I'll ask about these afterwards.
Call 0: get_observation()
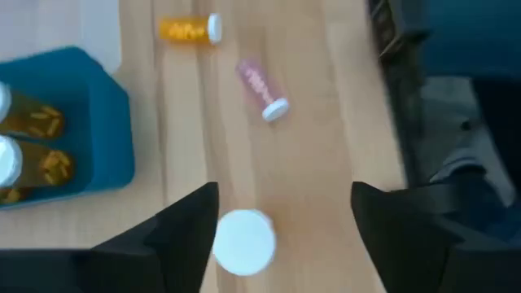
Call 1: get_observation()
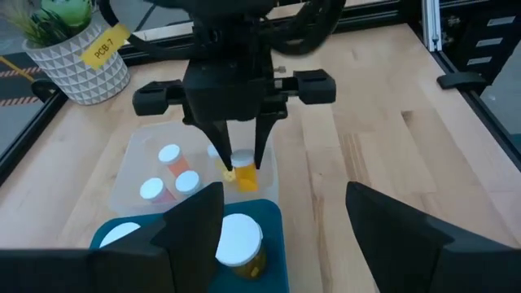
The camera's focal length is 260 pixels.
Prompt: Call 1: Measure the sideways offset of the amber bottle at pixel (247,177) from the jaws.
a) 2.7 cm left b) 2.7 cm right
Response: a

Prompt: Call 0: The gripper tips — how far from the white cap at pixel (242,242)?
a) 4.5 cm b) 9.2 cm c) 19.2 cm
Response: b

